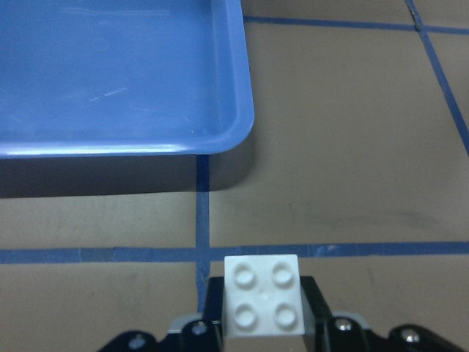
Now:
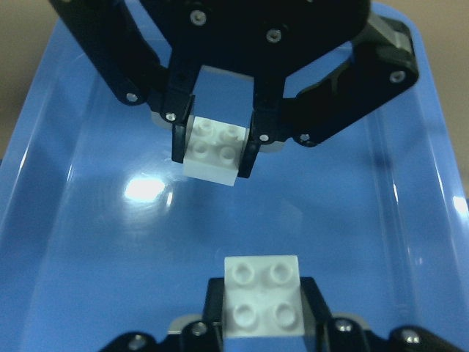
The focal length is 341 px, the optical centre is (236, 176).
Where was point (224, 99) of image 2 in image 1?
out of view
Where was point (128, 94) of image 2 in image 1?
moved
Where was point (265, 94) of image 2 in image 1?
moved
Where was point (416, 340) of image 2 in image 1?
on the gripper
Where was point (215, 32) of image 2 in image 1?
moved
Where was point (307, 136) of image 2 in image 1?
out of view
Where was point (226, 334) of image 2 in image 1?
moved
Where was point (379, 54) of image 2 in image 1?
moved
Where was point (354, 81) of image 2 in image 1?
out of view
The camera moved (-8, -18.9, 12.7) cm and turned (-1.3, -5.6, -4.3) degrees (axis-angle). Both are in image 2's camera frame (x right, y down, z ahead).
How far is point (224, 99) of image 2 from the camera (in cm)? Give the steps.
In image 1: out of view, so can't triangulate
Depth by eye ≈ 25.4 cm
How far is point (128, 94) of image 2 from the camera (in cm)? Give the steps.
In image 1: it moved, so can't triangulate
Depth by eye ≈ 14.8 cm
